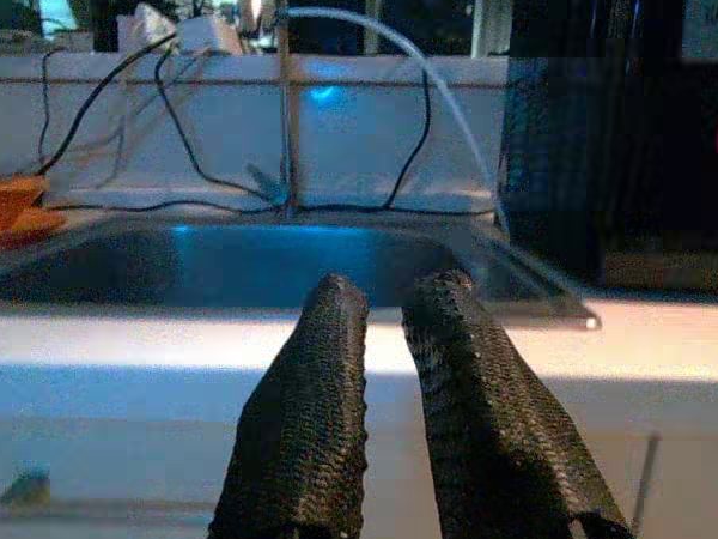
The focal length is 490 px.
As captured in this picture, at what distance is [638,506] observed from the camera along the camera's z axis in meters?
0.259

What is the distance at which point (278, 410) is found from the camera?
6.5cm

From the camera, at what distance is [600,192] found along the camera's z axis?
0.362 metres

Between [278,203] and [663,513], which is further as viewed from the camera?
[278,203]

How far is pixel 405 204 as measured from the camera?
707 millimetres

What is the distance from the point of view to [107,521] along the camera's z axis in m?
0.253

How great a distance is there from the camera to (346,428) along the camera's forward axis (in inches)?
2.46

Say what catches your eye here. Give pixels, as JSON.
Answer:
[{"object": "sink", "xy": [214, 262]}]

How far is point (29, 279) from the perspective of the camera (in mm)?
460

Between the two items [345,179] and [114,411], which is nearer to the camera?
[114,411]

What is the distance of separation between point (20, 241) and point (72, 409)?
37.4 centimetres

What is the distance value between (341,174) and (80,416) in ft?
1.728

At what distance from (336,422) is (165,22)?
794 mm

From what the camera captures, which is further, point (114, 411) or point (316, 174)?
point (316, 174)

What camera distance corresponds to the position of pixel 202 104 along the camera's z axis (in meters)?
0.697

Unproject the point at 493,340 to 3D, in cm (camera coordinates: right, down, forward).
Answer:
(2.1, 1.1, 7.6)

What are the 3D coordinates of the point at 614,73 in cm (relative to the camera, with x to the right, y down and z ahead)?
(18.3, -14.0, 34.1)

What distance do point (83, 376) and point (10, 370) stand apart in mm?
38
